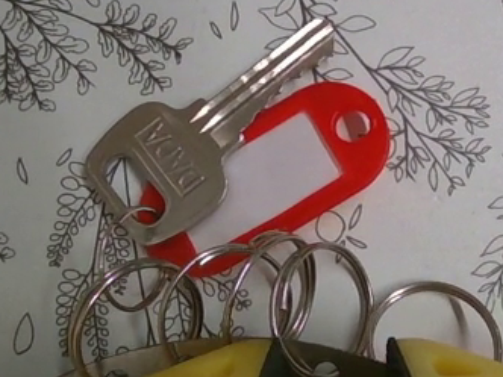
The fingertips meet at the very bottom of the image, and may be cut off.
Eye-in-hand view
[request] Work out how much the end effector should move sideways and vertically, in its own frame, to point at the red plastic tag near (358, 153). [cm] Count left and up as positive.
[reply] [-0.4, 2.3]
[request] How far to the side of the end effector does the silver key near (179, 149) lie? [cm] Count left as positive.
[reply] 2.9
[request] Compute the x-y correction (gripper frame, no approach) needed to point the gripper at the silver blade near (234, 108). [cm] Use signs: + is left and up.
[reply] [2.0, 3.0]
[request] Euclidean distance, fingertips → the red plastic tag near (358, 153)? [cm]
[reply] 3.8
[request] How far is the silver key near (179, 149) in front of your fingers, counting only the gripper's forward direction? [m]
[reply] 0.029
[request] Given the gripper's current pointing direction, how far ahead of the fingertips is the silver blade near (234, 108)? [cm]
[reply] 3.5
